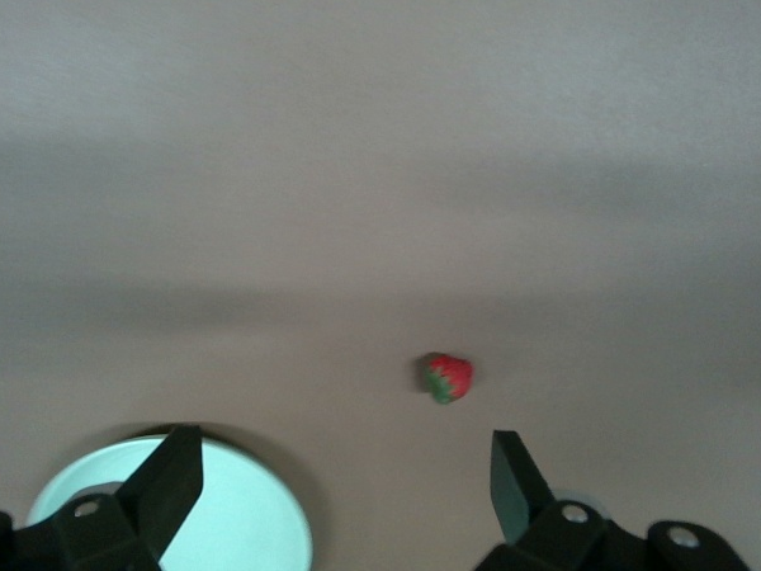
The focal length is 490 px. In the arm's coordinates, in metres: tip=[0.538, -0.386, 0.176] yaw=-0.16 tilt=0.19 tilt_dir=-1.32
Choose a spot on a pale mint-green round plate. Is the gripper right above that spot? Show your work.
Pale mint-green round plate: at (241, 533)
Where the gripper would land: (342, 297)
Error right in the picture ≈ -0.086 m
Error up in the picture ≈ -0.189 m
Picture right, in the arm's axes = (cos(yaw), sin(yaw)) = (cos(-0.16), sin(-0.16)) = (0.987, -0.159)
Picture up, in the arm's axes = (-sin(yaw), cos(yaw)) = (0.159, 0.987)
Move = error right · picture right + error up · picture up = -0.086 · (0.987, -0.159) + (-0.189) · (0.159, 0.987) = (-0.115, -0.173) m
Goal = tip + move = (0.538, -0.386) + (-0.115, -0.173) = (0.423, -0.559) m
Distance to move = √((-0.115)² + (-0.173)²) = 0.208 m
Lined up (within 0.02 m)? 0.208 ≥ 0.02, so no
